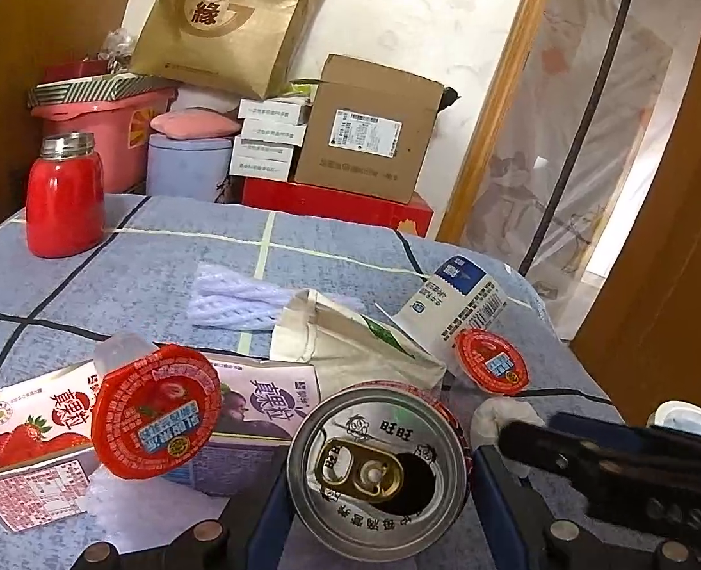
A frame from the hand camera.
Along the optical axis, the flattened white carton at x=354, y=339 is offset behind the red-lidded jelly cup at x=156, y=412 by 4 inches.
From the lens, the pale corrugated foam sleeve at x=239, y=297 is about 9 inches away.
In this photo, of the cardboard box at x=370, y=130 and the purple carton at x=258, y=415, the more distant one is the cardboard box.
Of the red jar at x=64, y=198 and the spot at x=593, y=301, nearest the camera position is the red jar at x=64, y=198.
